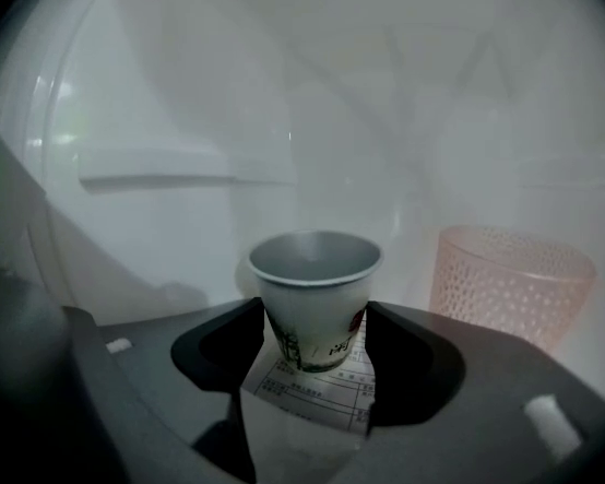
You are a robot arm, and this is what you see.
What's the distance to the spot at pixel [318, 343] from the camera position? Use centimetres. 7.5 centimetres
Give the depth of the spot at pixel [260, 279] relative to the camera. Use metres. 0.072 metres
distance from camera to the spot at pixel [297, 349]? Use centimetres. 8.0 centimetres
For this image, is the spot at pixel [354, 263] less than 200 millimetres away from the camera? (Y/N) Y
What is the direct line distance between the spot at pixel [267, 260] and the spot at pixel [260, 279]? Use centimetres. 2.6 centimetres
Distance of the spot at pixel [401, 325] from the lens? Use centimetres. 5.8 centimetres
